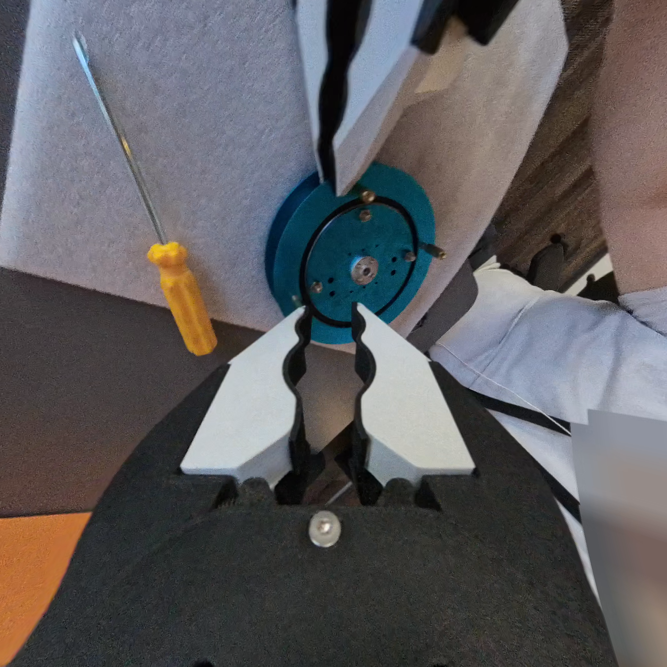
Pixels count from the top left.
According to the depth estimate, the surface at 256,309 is 19.6 cm from the camera.
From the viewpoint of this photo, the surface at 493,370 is 37.3 cm away.
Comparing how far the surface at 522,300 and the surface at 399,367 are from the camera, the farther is the surface at 522,300.
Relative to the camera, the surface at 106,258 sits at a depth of 14.1 cm.
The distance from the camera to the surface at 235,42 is 11.8 cm.
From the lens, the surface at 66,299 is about 14.5 cm away.
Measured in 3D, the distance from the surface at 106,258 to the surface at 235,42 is 11.4 cm.
